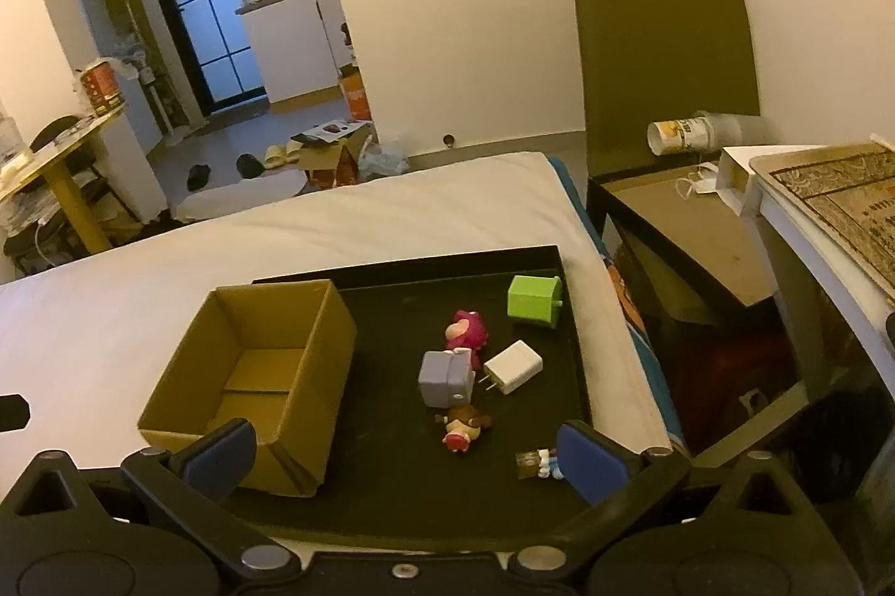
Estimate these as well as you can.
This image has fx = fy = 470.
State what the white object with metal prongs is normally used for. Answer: Charging electronic devices
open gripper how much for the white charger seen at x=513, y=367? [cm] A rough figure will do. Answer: ~5 cm
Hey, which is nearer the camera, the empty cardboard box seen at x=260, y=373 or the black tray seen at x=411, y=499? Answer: The black tray
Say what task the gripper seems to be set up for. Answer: Sorting small items into a box
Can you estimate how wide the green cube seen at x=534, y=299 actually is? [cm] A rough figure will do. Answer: ~5 cm
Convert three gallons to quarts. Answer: 12 quarts
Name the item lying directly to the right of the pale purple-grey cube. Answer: A white plug-in charger
